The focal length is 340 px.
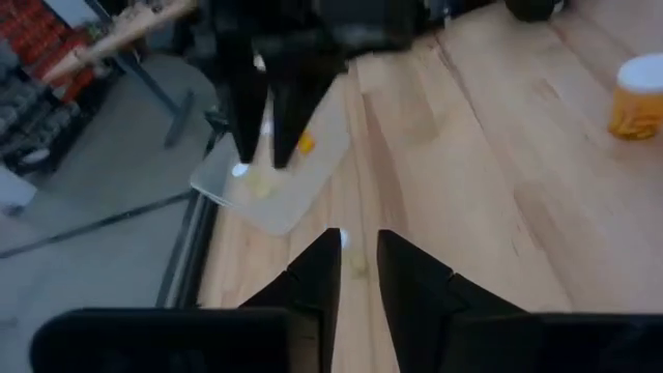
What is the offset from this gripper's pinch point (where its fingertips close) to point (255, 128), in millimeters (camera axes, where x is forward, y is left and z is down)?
(126, 65, -61)

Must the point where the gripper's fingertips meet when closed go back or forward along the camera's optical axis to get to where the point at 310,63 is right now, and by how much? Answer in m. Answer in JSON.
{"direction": "forward", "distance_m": 0.084}

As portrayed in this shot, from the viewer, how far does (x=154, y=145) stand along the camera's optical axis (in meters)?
2.96

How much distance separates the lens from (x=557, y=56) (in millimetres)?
432

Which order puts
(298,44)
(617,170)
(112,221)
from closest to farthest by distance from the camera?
(298,44), (617,170), (112,221)

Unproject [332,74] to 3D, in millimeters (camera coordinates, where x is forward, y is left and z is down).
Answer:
(215, 1, -74)

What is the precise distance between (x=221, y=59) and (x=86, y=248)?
280.3cm

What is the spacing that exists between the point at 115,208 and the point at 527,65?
2.90 metres

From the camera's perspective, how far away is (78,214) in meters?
2.74

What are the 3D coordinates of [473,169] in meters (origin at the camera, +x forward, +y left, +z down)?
(0.378, -0.158, -0.022)

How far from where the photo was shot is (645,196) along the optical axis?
0.29 metres

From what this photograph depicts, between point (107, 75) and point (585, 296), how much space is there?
5950mm

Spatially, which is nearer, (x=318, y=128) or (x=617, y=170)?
(x=617, y=170)

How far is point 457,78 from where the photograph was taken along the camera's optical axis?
0.48 m

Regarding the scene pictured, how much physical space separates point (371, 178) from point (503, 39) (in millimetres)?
299

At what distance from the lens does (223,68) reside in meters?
0.21

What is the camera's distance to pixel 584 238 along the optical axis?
29.0 cm

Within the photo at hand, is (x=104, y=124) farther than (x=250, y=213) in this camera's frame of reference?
Yes

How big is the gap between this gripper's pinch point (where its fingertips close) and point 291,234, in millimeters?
326

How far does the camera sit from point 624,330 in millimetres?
35

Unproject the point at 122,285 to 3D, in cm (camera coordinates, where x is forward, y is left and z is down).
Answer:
(197.1, 125.4, 57.3)

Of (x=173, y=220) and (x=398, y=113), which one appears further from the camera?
(x=173, y=220)

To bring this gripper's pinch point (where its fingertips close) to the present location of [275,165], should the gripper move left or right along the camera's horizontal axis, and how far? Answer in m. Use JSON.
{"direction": "left", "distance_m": 0.048}

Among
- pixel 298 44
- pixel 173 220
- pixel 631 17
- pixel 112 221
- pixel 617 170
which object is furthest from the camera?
pixel 112 221

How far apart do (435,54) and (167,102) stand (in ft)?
9.85

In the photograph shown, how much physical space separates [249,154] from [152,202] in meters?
2.50

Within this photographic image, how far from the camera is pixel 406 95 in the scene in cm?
50.6
